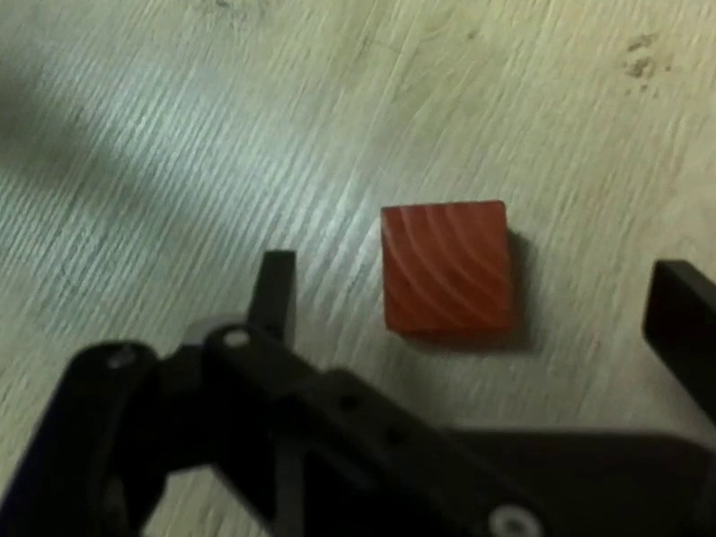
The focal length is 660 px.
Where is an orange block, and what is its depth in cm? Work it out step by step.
Pixel: (448, 285)
Endpoints: (443, 204), (450, 333)
Apparent span = sqrt((450 - 443)**2 + (333 - 204)**2) = 129 px
Actual span ~ 4.2 cm
Depth = focal length * actual span / apparent span = 660 * 4.2 / 129 = 21.5 cm
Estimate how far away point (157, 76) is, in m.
0.277
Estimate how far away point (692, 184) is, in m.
0.238
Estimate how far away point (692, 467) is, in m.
0.090
